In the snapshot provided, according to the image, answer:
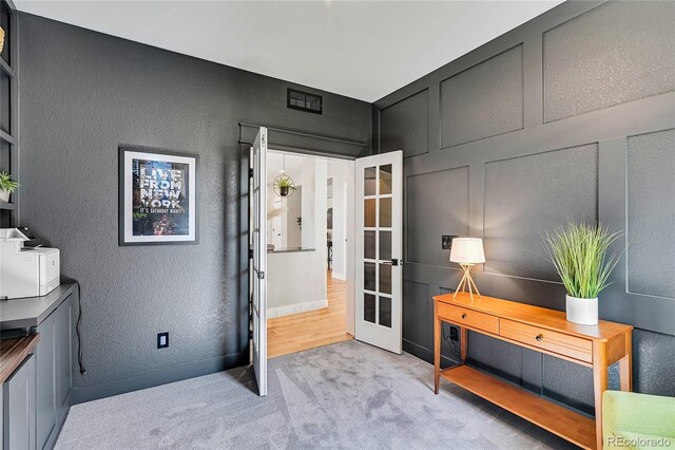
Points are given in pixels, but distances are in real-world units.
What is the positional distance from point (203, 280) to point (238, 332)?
581 millimetres

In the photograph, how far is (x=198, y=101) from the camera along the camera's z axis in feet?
8.93

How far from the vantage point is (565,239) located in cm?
197

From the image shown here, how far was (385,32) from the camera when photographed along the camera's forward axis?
2.33 metres

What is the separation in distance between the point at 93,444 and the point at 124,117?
7.21 ft

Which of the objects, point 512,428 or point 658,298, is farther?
point 512,428

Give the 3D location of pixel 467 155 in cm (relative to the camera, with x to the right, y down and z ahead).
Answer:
(108, -57, 264)

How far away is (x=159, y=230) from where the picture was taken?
101 inches

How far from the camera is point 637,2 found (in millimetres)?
1760

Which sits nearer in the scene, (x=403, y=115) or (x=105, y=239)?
(x=105, y=239)

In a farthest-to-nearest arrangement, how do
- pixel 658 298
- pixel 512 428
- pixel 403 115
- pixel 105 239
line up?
pixel 403 115
pixel 105 239
pixel 512 428
pixel 658 298

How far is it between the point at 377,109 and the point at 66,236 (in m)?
3.08

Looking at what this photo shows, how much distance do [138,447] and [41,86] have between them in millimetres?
2456

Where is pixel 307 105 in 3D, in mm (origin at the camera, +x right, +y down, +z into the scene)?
(-307, -1222, 3252)

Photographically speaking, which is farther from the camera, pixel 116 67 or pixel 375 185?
pixel 375 185

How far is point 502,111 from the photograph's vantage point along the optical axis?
2414 mm

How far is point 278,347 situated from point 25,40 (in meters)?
3.19

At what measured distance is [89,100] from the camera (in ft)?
7.70

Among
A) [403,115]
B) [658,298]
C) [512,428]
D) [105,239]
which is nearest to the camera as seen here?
[658,298]

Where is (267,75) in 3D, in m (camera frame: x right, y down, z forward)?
(-0.66, -1.41, 3.02)

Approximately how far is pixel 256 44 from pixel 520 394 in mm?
3170

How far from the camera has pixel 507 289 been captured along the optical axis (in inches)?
93.0

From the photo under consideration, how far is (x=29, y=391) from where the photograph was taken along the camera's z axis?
4.64 feet
